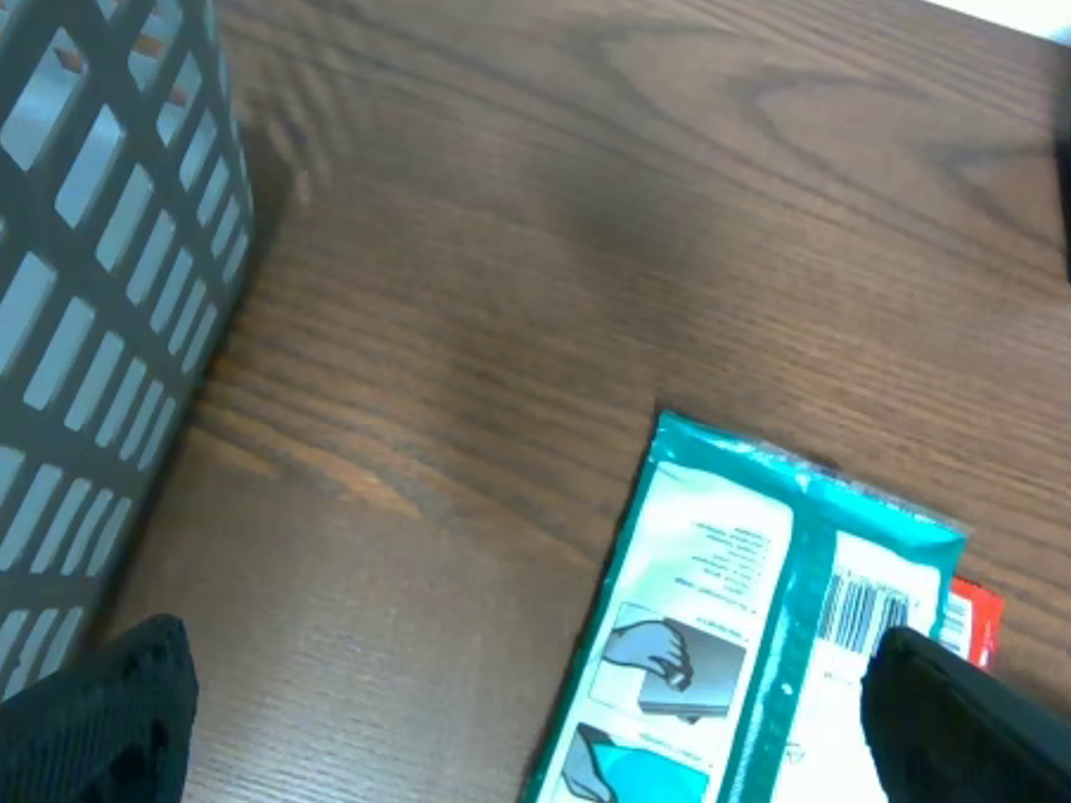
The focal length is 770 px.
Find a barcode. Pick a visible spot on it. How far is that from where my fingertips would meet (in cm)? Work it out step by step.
Where the fingertips would meet: pixel (533, 669), depth ≈ 9.5 cm
Barcode: pixel (863, 605), depth ≈ 30.7 cm
Forward = object depth − fingertip depth = 30.7 − 9.5 = 21.2 cm
Right of the fingertips ≈ 13.0 cm
Down from the fingertips ≈ 4.9 cm
Distance = √(forward² + right² + down²) = √(21.2² + 13.0² + 4.9²) = 25.3 cm
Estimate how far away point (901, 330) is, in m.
0.363
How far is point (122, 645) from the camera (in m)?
0.081
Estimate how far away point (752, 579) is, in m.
0.304
